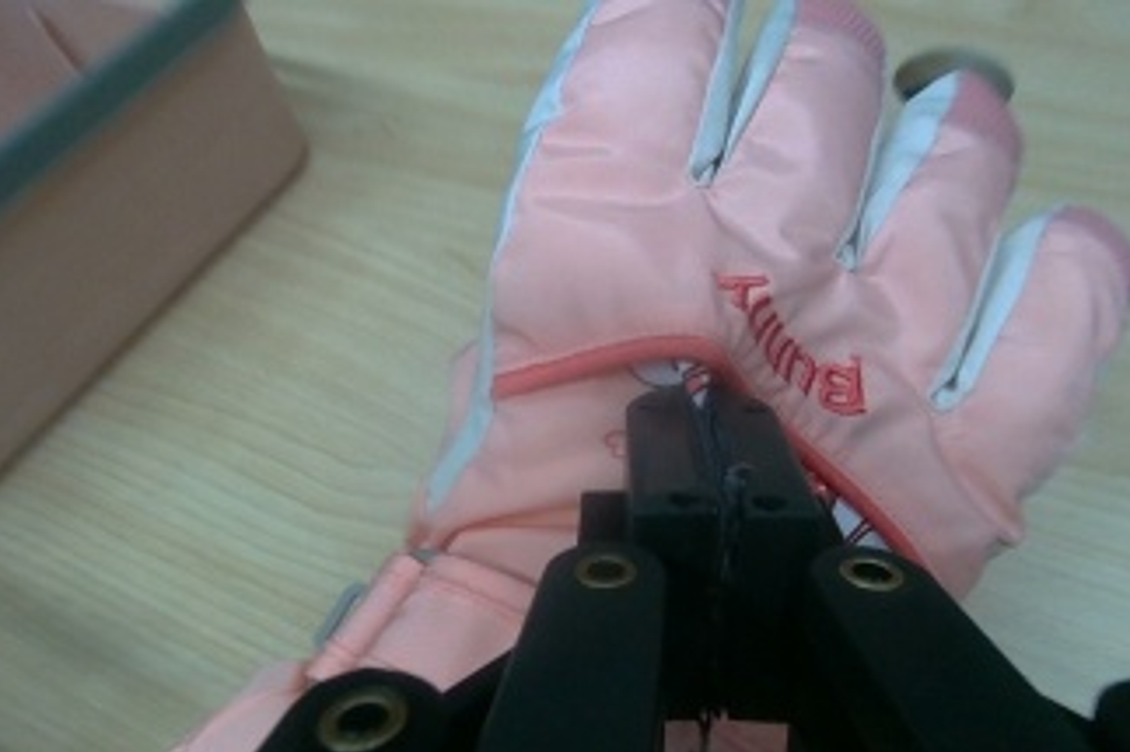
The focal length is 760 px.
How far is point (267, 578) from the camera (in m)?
0.24
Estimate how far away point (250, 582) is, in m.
0.24
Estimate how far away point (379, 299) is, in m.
0.30
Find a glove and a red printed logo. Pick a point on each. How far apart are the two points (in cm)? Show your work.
Glove: at (750, 246), depth ≈ 12.9 cm
Red printed logo: at (827, 379), depth ≈ 13.1 cm
Difference across the image ≈ 2.6 cm
Depth difference = 13.1 - 12.9 = 0.2 cm
Straight-line distance = √(difference across the image² + depth difference²) = √(2.6² + 0.2²) = 2.6 cm
